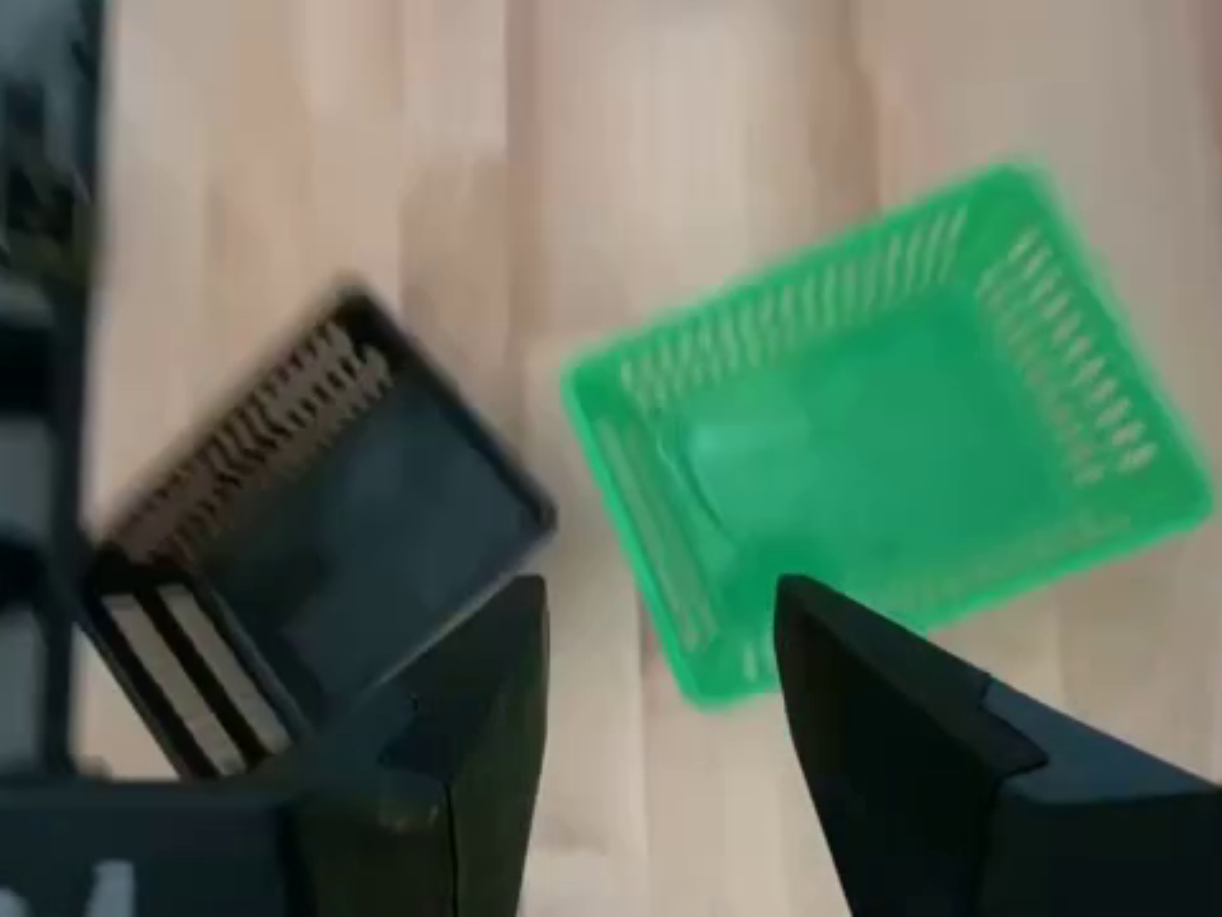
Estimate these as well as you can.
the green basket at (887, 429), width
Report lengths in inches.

5.9 in.

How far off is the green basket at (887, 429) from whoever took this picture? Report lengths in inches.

11.4 in.

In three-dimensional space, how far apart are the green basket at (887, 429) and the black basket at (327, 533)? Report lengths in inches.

8.6 in.

